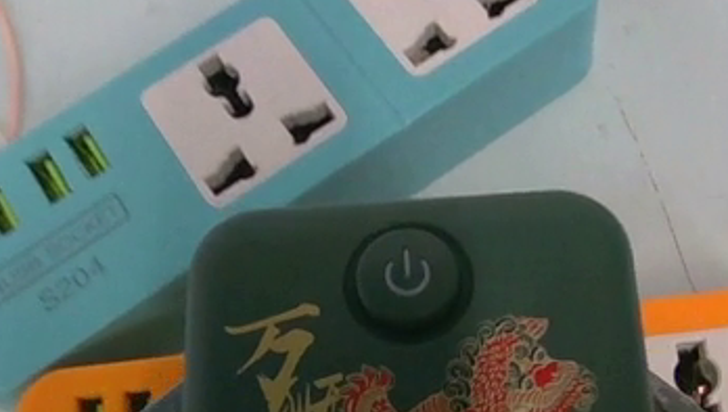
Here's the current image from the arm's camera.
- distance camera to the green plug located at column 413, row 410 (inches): 3.9
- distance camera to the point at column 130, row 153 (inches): 7.2
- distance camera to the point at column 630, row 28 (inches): 8.2
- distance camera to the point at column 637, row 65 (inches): 8.1
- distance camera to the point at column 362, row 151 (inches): 6.9
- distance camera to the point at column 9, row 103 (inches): 8.7
